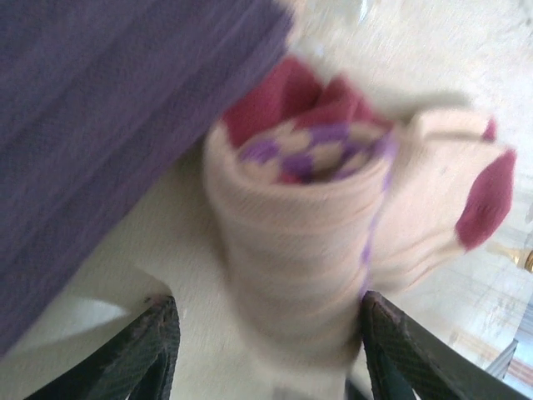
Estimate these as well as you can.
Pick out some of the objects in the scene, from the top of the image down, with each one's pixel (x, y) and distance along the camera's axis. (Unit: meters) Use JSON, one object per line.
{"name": "dark purple cloth", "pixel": [99, 98], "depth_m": 0.058}
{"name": "beige sock", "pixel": [450, 189], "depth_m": 0.159}
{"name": "beige sock", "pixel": [297, 269], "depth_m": 0.081}

